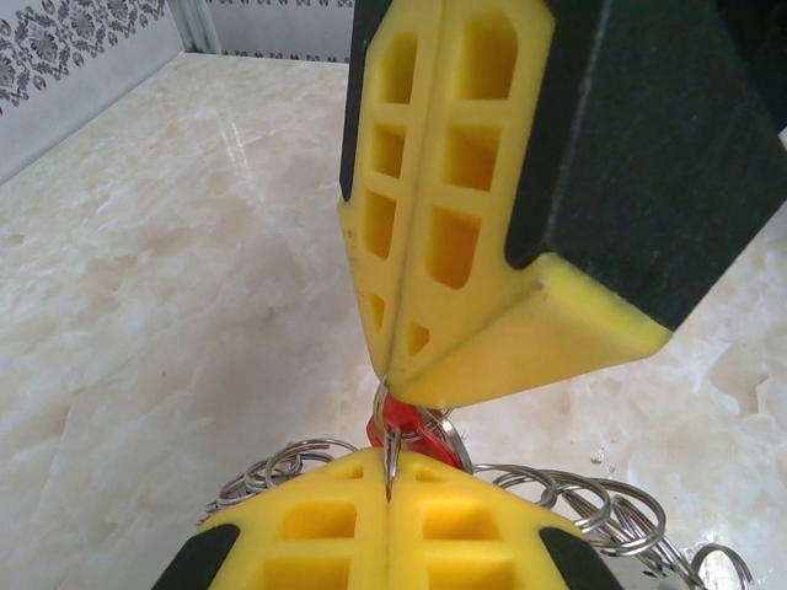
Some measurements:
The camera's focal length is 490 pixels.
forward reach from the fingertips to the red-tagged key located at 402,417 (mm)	15
